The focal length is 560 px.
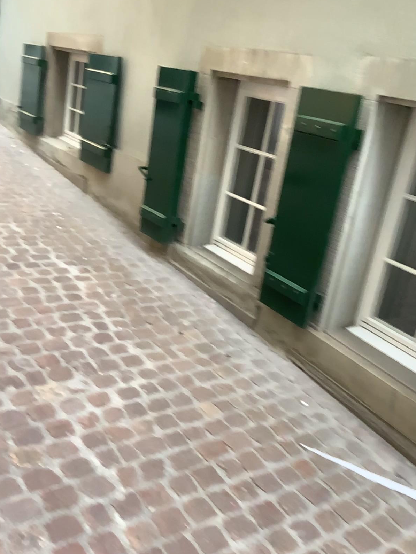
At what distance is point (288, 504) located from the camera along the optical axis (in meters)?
1.79

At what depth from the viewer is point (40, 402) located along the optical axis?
202cm

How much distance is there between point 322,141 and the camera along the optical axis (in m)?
2.39

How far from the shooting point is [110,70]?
161 inches

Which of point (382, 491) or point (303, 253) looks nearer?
point (382, 491)

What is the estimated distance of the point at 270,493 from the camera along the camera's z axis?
1.83 m

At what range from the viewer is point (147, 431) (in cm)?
201

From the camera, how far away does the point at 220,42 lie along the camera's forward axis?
3130 mm

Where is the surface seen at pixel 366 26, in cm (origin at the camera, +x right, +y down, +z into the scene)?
(64, -101, 225)

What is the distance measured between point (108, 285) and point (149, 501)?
1584 millimetres

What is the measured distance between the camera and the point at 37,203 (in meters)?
4.14

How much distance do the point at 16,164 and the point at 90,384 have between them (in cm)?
335

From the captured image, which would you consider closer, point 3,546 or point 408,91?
point 3,546

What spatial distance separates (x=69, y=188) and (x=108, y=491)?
336cm

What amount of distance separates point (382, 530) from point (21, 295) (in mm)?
1919

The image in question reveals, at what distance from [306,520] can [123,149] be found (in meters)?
3.15

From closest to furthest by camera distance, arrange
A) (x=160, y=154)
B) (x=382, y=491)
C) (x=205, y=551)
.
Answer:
(x=205, y=551) → (x=382, y=491) → (x=160, y=154)

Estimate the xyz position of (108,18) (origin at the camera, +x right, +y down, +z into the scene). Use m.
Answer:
(-0.77, -2.00, 4.31)

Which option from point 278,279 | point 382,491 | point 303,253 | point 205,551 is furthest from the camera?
point 278,279

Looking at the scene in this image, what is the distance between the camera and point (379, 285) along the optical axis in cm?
256

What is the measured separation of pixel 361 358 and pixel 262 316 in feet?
2.15

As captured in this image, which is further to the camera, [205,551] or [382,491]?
[382,491]

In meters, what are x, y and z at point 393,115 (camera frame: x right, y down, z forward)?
(0.77, -0.67, 2.32)
